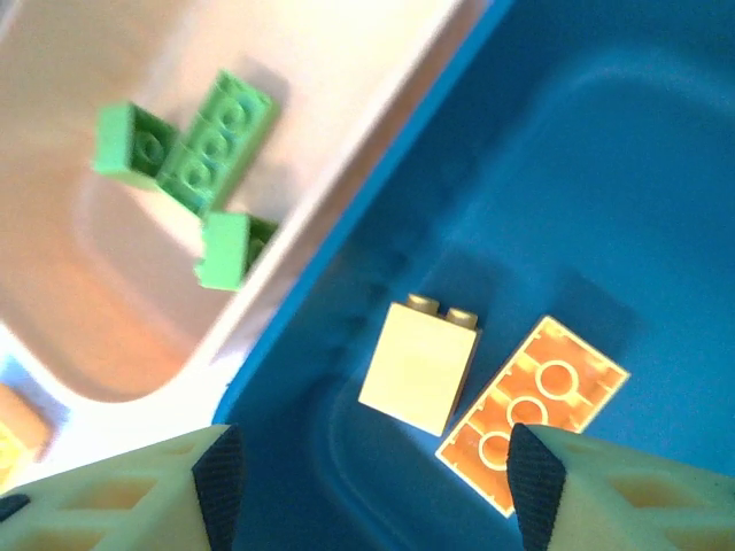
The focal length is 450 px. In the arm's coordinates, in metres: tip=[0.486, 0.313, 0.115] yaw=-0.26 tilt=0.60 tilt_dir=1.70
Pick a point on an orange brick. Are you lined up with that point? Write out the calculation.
Orange brick: pixel (534, 406)
Spot straight below the gripper: (422, 396)
Error right in the picture: about 0.037 m
Error up in the picture: about -0.004 m
Picture right, in the arm's axes = (cos(yaw), sin(yaw)) = (cos(-0.26), sin(-0.26)) = (0.966, -0.257)
Picture up, in the arm's axes = (-sin(yaw), cos(yaw)) = (0.257, 0.966)
Move = error right * picture right + error up * picture up = 0.037 * (0.966, -0.257) + (-0.004) * (0.257, 0.966) = (0.035, -0.013) m
Goal = tip + move = (0.486, 0.313) + (0.035, -0.013) = (0.521, 0.300) m
Length of the move = sqrt(0.035^2 + (-0.013)^2) = 0.037 m
Lined up (within 0.02 m)? 0.037 >= 0.02, so no
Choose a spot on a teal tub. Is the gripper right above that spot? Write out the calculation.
Teal tub: pixel (597, 172)
Spot straight below the gripper: (422, 396)
Error right in the picture: about 0.066 m
Error up in the picture: about 0.082 m
Picture right, in the arm's axes = (cos(yaw), sin(yaw)) = (cos(-0.26), sin(-0.26)) = (0.966, -0.257)
Picture up, in the arm's axes = (-sin(yaw), cos(yaw)) = (0.257, 0.966)
Move = error right * picture right + error up * picture up = 0.066 * (0.966, -0.257) + 0.082 * (0.257, 0.966) = (0.085, 0.062) m
Goal = tip + move = (0.486, 0.313) + (0.085, 0.062) = (0.571, 0.375) m
Length of the move = sqrt(0.085^2 + 0.062^2) = 0.105 m
Lined up (within 0.02 m)? 0.105 >= 0.02, so no
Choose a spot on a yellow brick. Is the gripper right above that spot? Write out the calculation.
Yellow brick: pixel (419, 367)
Spot straight below the gripper: (422, 396)
Error right in the picture: about -0.001 m
Error up in the picture: about 0.010 m
Picture right, in the arm's axes = (cos(yaw), sin(yaw)) = (cos(-0.26), sin(-0.26)) = (0.966, -0.257)
Picture up, in the arm's axes = (-sin(yaw), cos(yaw)) = (0.257, 0.966)
Move = error right * picture right + error up * picture up = -0.001 * (0.966, -0.257) + 0.010 * (0.257, 0.966) = (0.002, 0.010) m
Goal = tip + move = (0.486, 0.313) + (0.002, 0.010) = (0.488, 0.323) m
Length of the move = sqrt(0.002^2 + 0.010^2) = 0.010 m
Lined up (within 0.02 m)? 0.010 < 0.02, so yes
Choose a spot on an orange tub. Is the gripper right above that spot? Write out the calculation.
Orange tub: pixel (116, 299)
Spot straight below the gripper: (422, 396)
Error right in the picture: about -0.156 m
Error up in the picture: about 0.039 m
Picture right, in the arm's axes = (cos(yaw), sin(yaw)) = (cos(-0.26), sin(-0.26)) = (0.966, -0.257)
Picture up, in the arm's axes = (-sin(yaw), cos(yaw)) = (0.257, 0.966)
Move = error right * picture right + error up * picture up = -0.156 * (0.966, -0.257) + 0.039 * (0.257, 0.966) = (-0.141, 0.078) m
Goal = tip + move = (0.486, 0.313) + (-0.141, 0.078) = (0.345, 0.391) m
Length of the move = sqrt((-0.141)^2 + 0.078^2) = 0.161 m
Lined up (within 0.02 m)? 0.161 >= 0.02, so no
